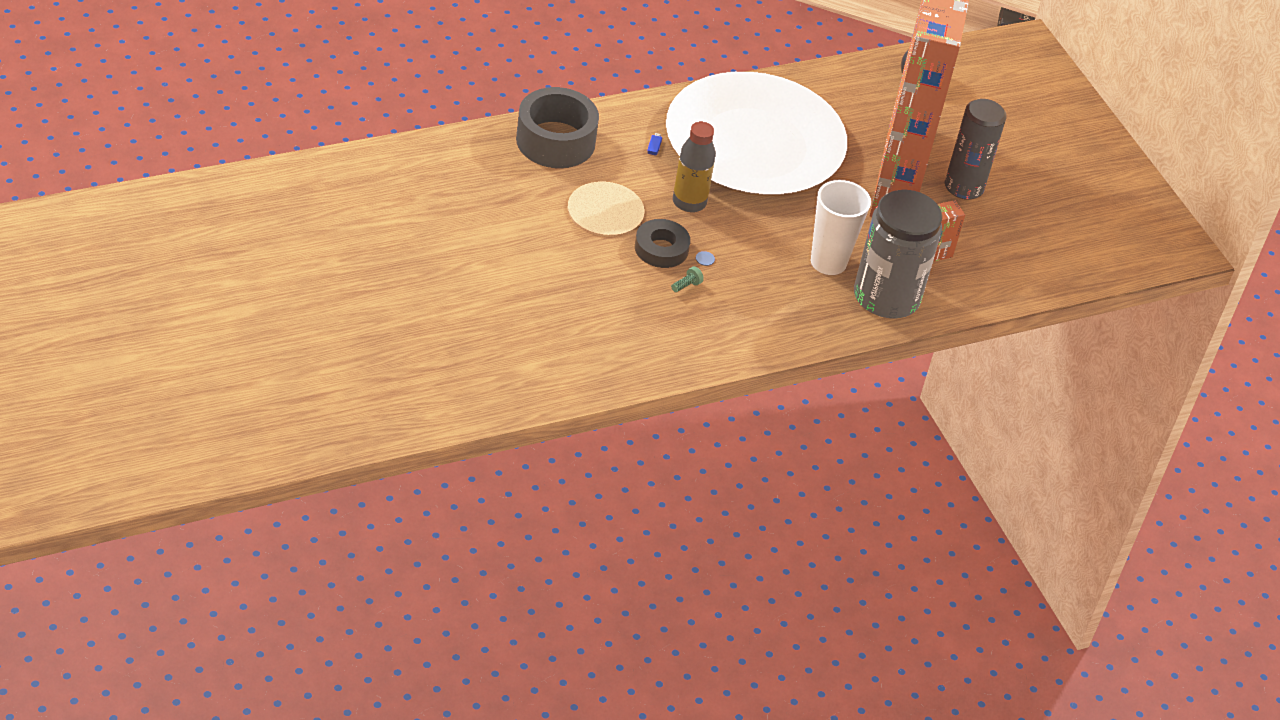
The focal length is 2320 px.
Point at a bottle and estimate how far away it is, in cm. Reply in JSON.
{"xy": [695, 168], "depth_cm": 289.0}
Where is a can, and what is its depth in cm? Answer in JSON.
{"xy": [975, 148], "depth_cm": 295.4}
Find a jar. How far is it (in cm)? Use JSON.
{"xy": [898, 254], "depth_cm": 277.0}
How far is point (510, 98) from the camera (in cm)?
430.7
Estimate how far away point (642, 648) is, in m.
3.487
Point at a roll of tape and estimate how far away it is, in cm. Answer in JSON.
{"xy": [553, 143], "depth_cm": 294.1}
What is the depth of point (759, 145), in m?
3.042
